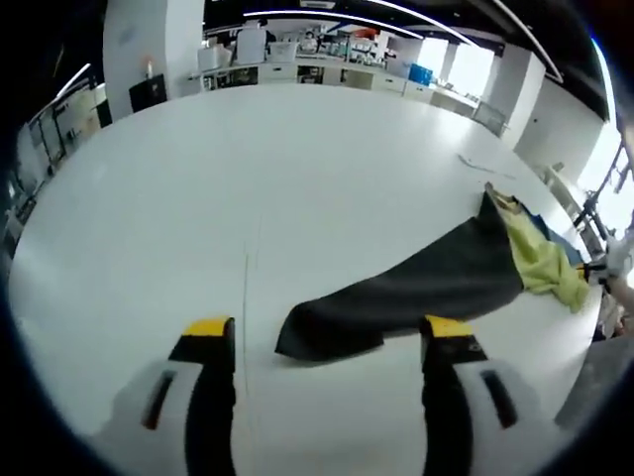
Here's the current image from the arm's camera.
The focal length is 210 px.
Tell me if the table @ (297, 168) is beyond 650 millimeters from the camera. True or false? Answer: False
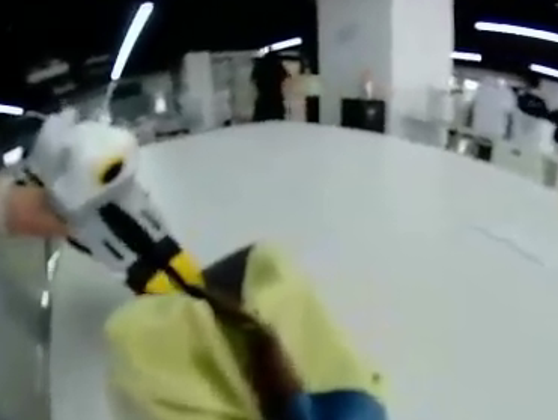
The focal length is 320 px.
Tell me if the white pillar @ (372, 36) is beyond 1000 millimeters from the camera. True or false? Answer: True
